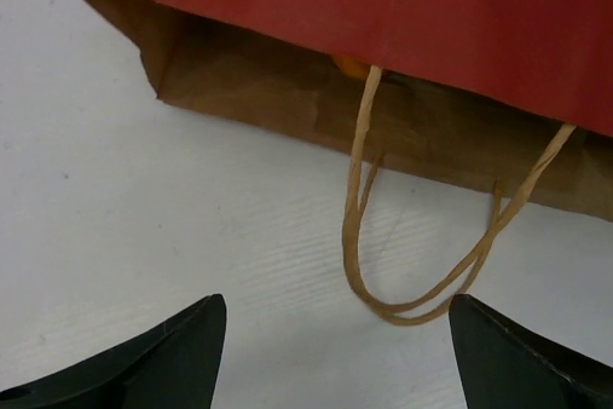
the bag at (x=513, y=40) horizontal offset from tool tip (cm; use signs: + is right): 6
forward gap from fingertips along the tool axis to the bag at (x=513, y=40) (cm): 8
